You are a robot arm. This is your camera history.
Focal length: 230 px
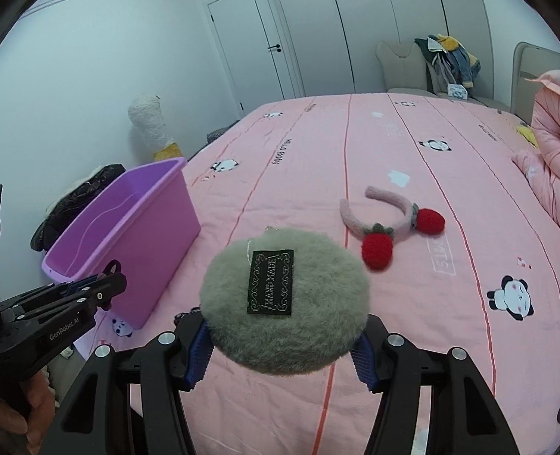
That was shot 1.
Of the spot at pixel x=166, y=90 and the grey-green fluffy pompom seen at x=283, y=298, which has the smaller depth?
Closer: the grey-green fluffy pompom seen at x=283, y=298
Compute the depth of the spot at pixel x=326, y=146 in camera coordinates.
Around 74.3 centimetres.
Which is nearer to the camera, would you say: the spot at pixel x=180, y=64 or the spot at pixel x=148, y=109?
It's the spot at pixel x=148, y=109.
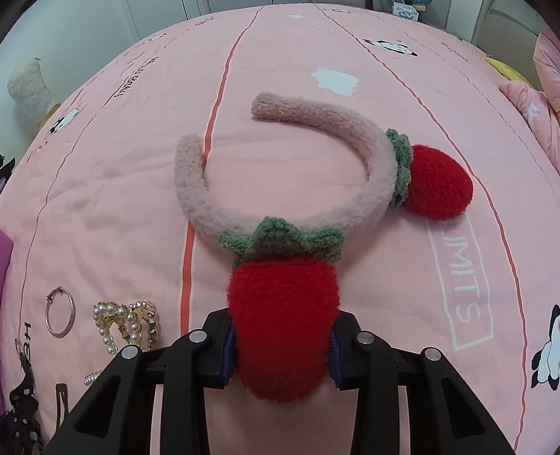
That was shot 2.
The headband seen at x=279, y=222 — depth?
Looks like 9.0 centimetres.
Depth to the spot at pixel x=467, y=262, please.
It's roughly 11.9 centimetres from the lens.
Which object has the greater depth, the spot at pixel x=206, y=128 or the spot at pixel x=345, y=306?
It's the spot at pixel x=206, y=128.
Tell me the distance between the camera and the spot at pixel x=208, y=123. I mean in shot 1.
It's about 259.1 centimetres away.
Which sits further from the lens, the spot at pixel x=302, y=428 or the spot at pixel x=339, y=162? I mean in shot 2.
The spot at pixel x=339, y=162 is further away.
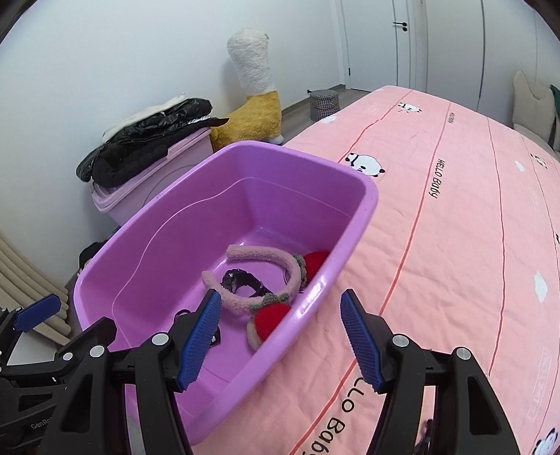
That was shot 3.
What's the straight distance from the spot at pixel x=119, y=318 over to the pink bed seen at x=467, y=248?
Estimated: 64.2 centimetres.
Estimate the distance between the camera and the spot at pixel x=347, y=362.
Depth: 28.5 centimetres.
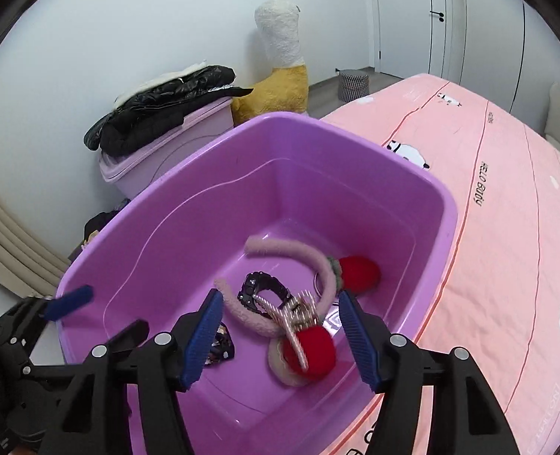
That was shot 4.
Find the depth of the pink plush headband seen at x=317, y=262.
31.7 centimetres.
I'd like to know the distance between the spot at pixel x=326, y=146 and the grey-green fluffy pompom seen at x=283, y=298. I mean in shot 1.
Around 73.8 centimetres, point to point.
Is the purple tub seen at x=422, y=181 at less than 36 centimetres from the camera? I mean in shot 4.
Yes
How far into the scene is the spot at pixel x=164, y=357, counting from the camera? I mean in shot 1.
It's roughly 6.3 centimetres from the lens.
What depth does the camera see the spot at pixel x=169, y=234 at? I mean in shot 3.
The spot at pixel x=169, y=234 sits about 31.9 centimetres away.
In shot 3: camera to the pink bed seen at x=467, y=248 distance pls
Roughly 36.2 centimetres.
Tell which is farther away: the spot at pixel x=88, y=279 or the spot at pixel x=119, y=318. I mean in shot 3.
The spot at pixel x=119, y=318.
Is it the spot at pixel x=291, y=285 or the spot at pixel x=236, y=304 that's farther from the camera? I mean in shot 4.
It would be the spot at pixel x=291, y=285.
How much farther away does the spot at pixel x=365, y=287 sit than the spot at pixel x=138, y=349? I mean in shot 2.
It's 5.5 centimetres farther away.
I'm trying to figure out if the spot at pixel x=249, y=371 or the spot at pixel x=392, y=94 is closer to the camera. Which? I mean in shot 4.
Going with the spot at pixel x=249, y=371.
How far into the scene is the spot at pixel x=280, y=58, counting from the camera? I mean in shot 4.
About 119.2 centimetres.
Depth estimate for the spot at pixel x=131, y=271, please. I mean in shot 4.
Its depth is about 21.9 centimetres.
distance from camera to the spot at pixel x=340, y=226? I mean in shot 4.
32.1 centimetres or so.
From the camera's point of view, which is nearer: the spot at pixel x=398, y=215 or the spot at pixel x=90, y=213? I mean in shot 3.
Pretty sure it's the spot at pixel x=398, y=215.
